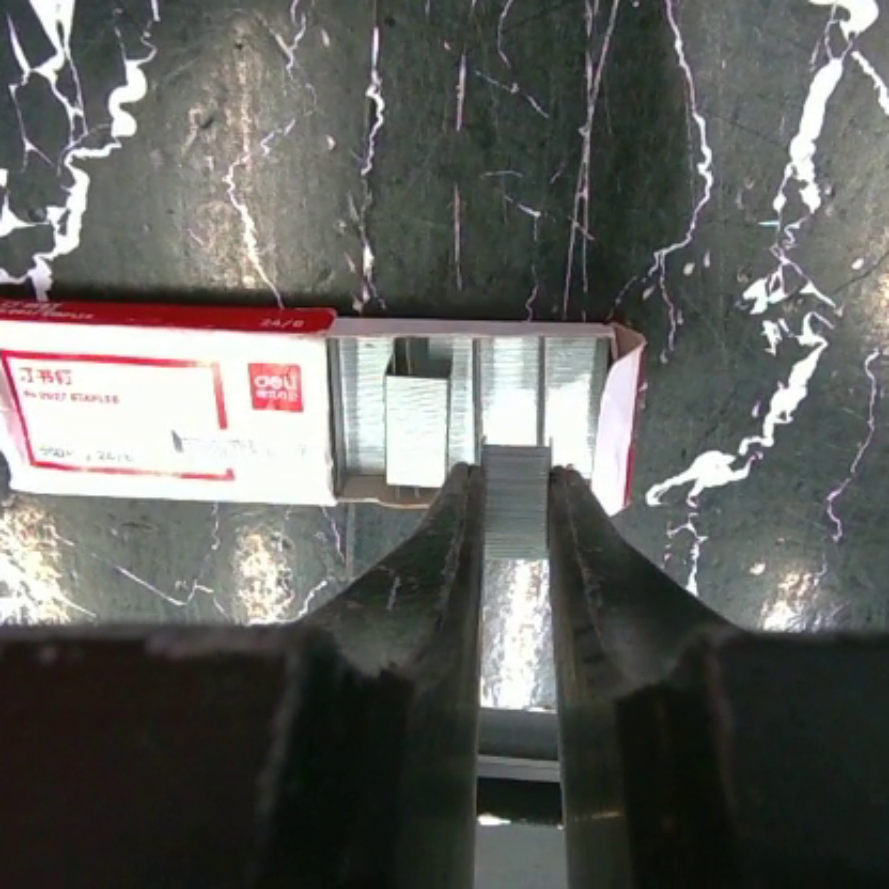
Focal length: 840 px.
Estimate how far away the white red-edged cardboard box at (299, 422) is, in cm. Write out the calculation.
Real size ≈ 4.0 cm
Endpoints: (296, 504), (304, 309)
Apparent size = √((304 − 296)² + (504 − 309)²) = 195 px
Depth = focal length × real size ÷ apparent size = 840 × 4.0 ÷ 195 = 17.2 cm
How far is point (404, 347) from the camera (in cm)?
16.2
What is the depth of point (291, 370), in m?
0.157
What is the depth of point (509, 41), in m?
0.140
